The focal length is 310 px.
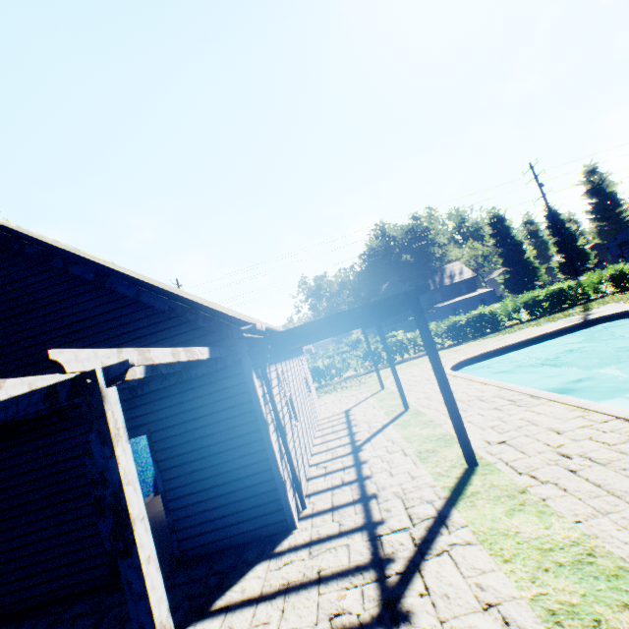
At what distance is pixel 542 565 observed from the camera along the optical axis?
10.1 feet

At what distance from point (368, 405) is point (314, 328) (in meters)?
7.73

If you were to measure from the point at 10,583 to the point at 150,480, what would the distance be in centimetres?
422

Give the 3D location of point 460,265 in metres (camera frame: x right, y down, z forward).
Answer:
(29.53, -9.84, 63.62)

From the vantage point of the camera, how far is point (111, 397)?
237 centimetres

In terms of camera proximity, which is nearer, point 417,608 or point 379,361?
point 417,608

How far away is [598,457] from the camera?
4.49 m

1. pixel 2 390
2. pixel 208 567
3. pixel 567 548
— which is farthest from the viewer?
pixel 208 567

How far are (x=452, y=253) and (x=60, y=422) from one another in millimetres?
72864

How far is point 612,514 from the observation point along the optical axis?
11.2 feet

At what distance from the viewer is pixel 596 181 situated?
75812mm

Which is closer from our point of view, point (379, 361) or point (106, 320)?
point (106, 320)

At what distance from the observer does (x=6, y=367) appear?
5.71 m

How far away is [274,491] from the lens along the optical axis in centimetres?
524

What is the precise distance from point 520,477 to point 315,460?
4.76 m

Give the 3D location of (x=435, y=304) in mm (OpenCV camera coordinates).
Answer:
(22228, -1890, 57594)

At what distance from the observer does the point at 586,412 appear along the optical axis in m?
5.98

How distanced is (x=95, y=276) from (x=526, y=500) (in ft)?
23.8

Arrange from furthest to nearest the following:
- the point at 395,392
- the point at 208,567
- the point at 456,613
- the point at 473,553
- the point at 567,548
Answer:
the point at 395,392
the point at 208,567
the point at 473,553
the point at 567,548
the point at 456,613

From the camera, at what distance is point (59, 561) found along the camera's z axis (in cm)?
532

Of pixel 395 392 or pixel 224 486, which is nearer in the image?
pixel 224 486

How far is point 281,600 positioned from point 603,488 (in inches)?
162

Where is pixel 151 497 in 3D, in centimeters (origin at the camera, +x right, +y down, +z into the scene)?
(-481, 542, 930)
